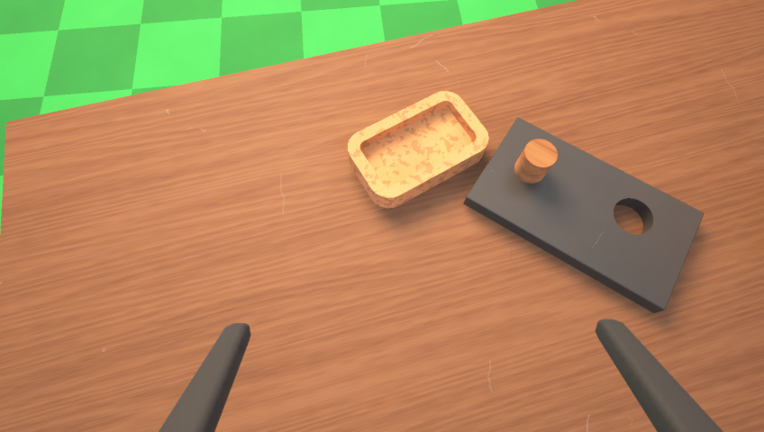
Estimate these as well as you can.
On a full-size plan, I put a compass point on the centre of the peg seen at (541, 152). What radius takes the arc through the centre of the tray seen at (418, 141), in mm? 68
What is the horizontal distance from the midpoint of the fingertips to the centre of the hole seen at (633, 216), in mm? 153
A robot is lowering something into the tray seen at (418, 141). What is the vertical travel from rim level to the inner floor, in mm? 8
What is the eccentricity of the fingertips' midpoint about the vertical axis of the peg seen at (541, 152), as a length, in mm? 131
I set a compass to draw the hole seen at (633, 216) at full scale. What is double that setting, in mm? 22
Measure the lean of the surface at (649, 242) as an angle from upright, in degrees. 90
